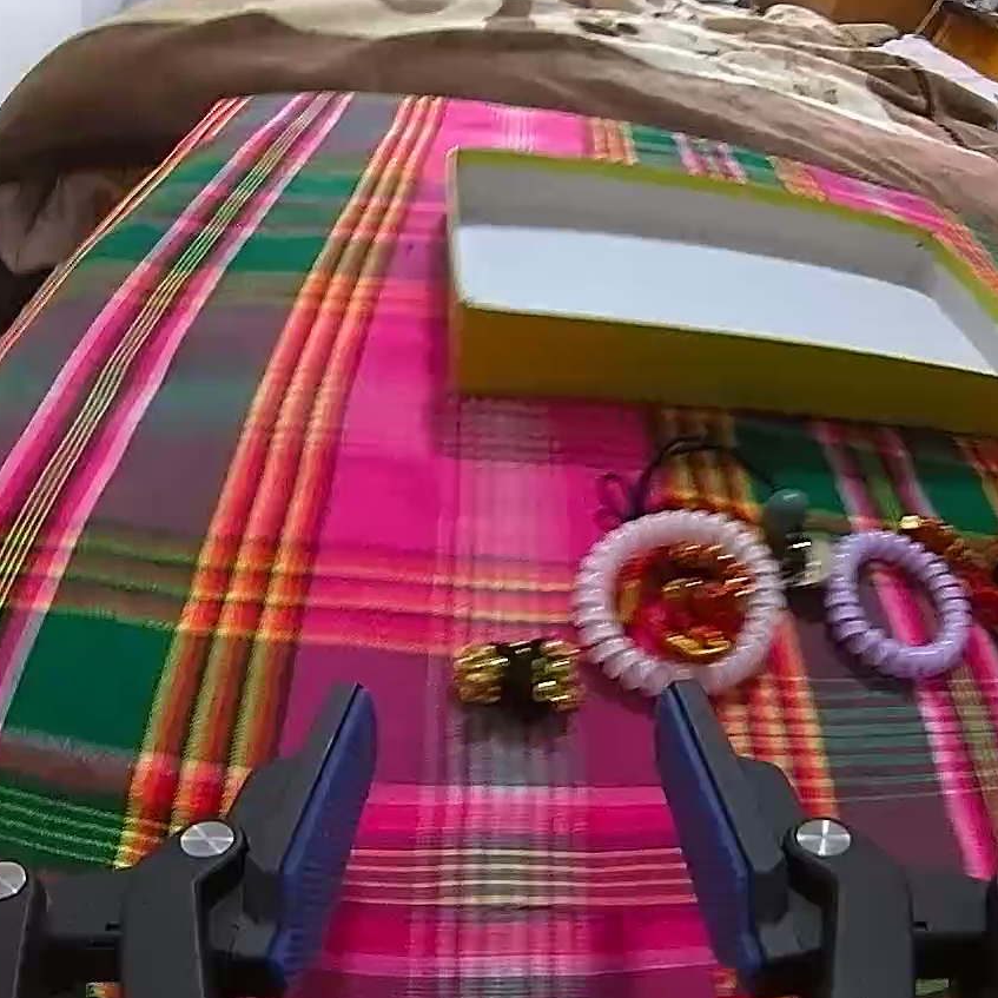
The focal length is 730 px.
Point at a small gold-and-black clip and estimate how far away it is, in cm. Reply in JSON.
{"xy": [516, 674], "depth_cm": 15.9}
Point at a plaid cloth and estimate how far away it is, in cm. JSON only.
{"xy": [117, 511], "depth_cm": 18.1}
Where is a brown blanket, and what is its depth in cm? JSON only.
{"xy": [529, 39], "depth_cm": 81.3}
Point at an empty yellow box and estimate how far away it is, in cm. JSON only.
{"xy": [748, 377], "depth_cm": 23.6}
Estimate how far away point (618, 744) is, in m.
0.160
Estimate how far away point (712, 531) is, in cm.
18.9
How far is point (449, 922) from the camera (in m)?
0.126
